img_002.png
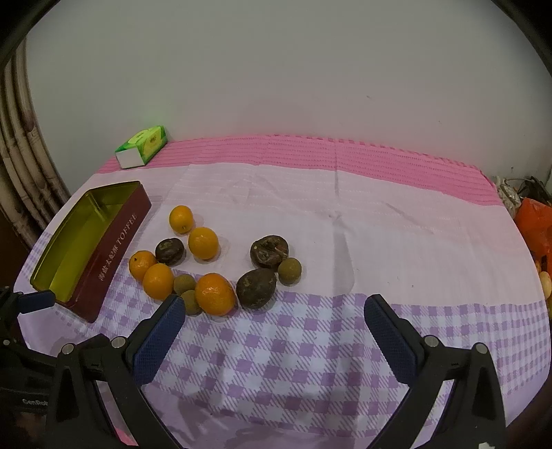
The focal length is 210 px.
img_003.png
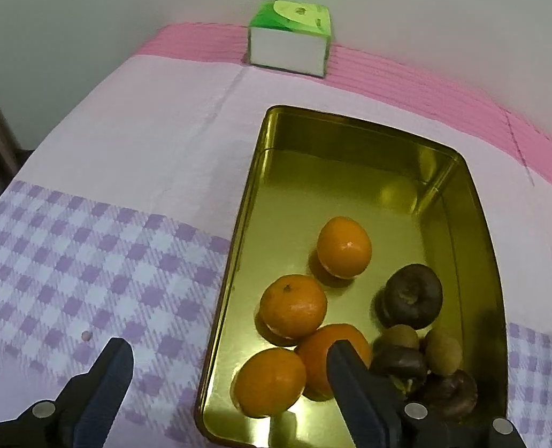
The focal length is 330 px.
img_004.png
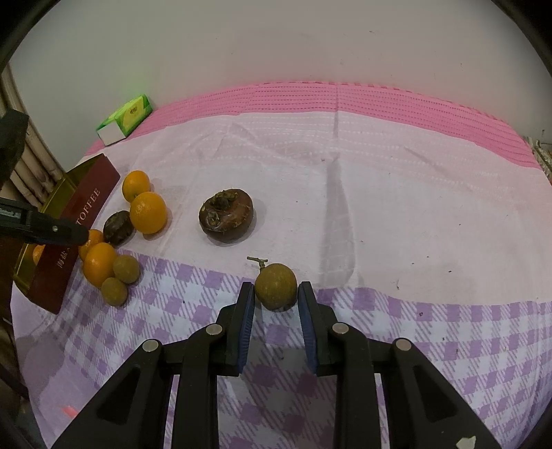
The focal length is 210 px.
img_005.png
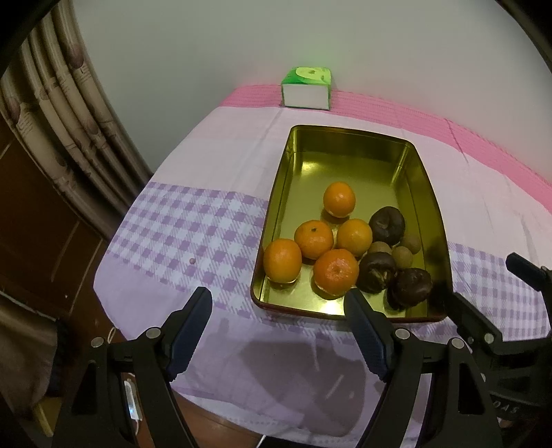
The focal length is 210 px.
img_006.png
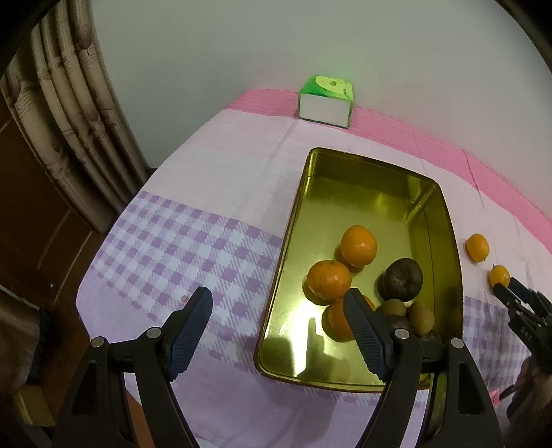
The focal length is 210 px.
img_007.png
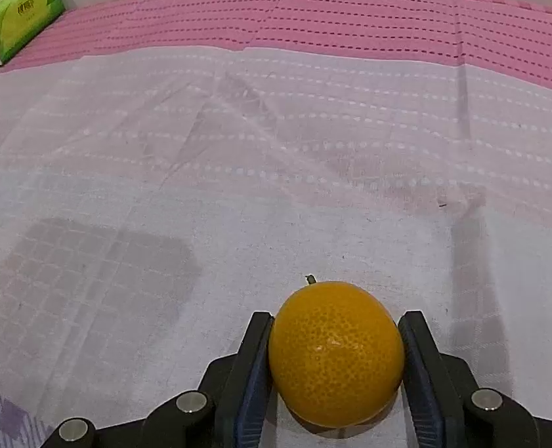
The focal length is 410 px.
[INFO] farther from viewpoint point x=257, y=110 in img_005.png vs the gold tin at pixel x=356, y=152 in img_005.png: point x=257, y=110 in img_005.png
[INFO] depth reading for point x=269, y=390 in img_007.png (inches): 4.1
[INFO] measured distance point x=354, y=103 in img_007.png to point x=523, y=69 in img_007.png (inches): 4.8
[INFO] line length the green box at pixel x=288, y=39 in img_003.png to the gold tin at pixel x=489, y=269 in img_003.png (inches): 12.3
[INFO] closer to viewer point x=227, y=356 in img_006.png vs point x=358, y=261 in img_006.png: point x=227, y=356 in img_006.png
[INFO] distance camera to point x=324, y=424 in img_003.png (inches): 6.4
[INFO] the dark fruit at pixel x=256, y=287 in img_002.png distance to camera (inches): 7.5
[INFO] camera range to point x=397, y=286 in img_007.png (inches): 5.1
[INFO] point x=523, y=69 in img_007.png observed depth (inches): 8.3
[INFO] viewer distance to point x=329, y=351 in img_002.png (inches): 6.7
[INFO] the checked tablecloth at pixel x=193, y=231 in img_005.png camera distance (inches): 9.5
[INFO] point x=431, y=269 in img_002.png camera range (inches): 8.6
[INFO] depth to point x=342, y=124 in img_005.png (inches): 13.2
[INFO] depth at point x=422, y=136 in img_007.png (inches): 7.0
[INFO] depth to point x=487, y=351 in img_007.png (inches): 4.3
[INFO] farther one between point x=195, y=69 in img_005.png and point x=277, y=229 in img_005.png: point x=195, y=69 in img_005.png
